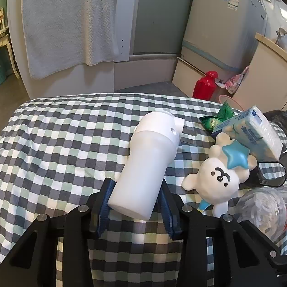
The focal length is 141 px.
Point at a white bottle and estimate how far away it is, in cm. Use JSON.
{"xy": [147, 164], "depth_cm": 9.9}
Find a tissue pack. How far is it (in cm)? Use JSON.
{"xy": [251, 130], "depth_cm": 7.8}
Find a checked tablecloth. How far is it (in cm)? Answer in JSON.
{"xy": [53, 150], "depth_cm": 13.3}
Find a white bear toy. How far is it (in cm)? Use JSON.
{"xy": [219, 180], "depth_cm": 9.9}
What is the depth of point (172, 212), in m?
0.076
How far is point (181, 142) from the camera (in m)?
0.156
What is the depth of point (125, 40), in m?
0.744
